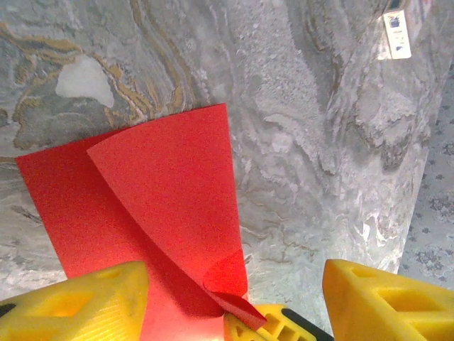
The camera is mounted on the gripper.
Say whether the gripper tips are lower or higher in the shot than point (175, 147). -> lower
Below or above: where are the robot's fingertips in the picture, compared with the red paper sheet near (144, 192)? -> below
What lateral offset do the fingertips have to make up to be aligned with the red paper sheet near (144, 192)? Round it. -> 4 cm to the left
